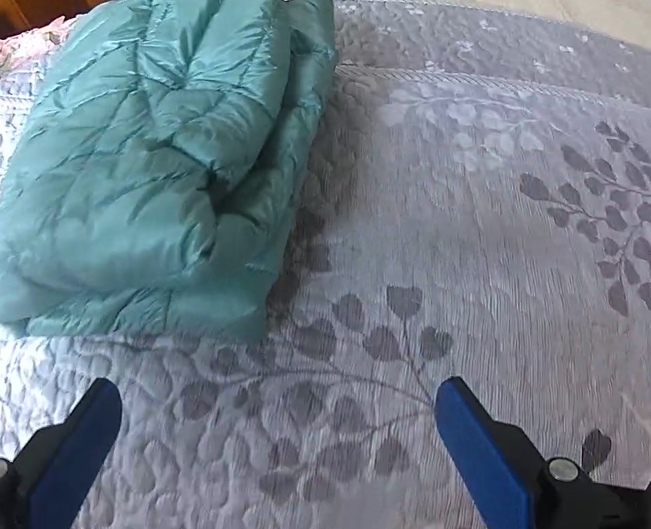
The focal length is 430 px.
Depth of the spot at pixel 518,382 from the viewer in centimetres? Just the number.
20.5
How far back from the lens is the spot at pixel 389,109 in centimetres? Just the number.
30.6
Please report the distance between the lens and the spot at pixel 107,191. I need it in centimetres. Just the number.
16.2
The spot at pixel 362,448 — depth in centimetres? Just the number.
19.6
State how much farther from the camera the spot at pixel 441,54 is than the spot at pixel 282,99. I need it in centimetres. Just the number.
11.6
